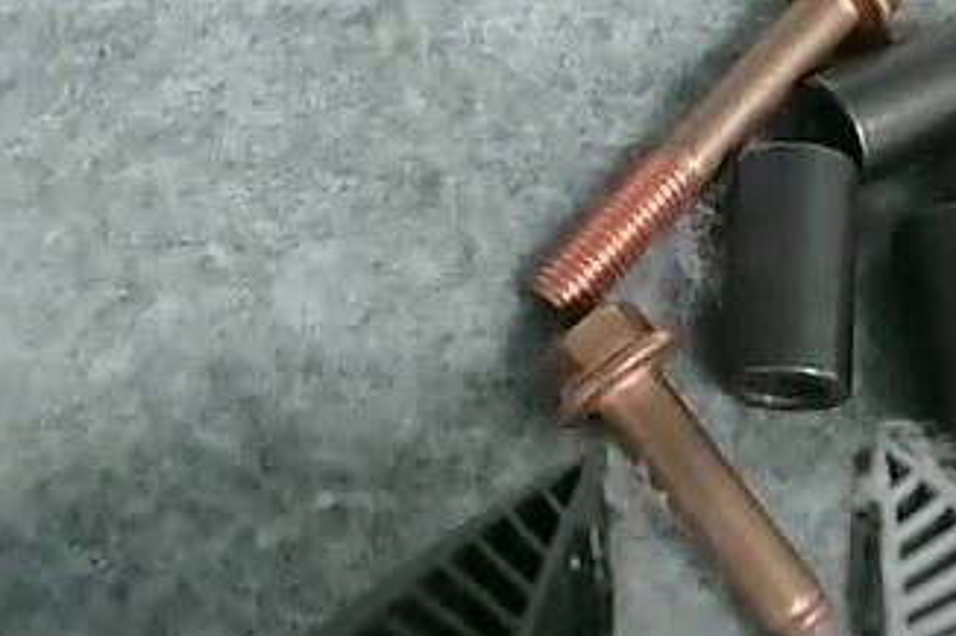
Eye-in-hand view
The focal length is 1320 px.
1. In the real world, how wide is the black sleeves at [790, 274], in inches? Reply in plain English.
Edge to edge, the black sleeves at [790, 274] spans 0.7 inches.
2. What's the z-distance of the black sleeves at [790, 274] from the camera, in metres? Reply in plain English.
The z-distance from the camera to the black sleeves at [790, 274] is 0.172 metres.
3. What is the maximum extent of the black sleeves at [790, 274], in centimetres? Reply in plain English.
The estimate for the length of the black sleeves at [790, 274] is 3.6 centimetres.
